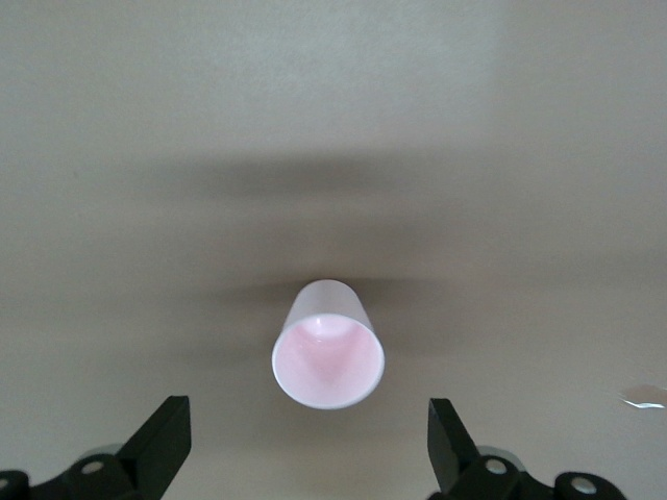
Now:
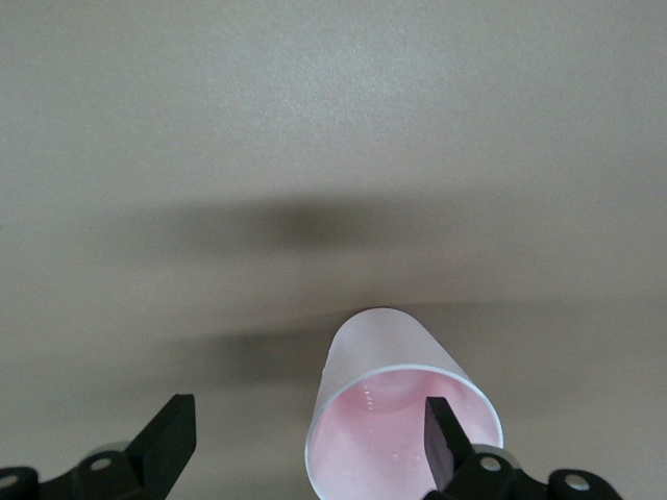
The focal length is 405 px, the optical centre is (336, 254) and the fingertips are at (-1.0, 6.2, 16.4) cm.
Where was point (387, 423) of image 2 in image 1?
[328, 352]
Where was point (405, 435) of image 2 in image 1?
[337, 360]
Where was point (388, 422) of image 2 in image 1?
[329, 352]
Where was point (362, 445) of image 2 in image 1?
[309, 362]
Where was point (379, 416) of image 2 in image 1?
[324, 348]
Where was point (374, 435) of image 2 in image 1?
[317, 358]
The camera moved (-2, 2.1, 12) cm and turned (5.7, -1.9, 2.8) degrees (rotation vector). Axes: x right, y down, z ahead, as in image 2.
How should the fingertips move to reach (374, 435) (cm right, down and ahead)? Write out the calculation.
Match in image 1: (317, 358)
Lens distortion: small
Corrected for the turn = (317, 358) rotated by (-5.7, 1.9, -2.8) degrees = (336, 403)
Shift in x = 336 - 374 = -38 px
Pixels from centre = 336 - 336 = 0 px
Depth = (focal length * move right - pixels from centre * move ahead) / shift = (405 * (-2) - 0 * 12) / (-38) = (-810 - 0) / (-38) = -810 / (-38) = 21.3 cm
Right of the camera = (x - centre x) * depth / focal length = (374 - 336) * 21.3 / 405 = 2.0 cm
Down from the camera = (y - centre y) * depth / focal length = (435 - 254) * 21.3 / 405 = 9.5 cm
Offset = (right, down, depth) - fingertips = (2.0, 9.5, 21.3) - (-1.0, 6.2, 16.4) = (3.0, 3.3, 4.9) cm
Between the fingers? no
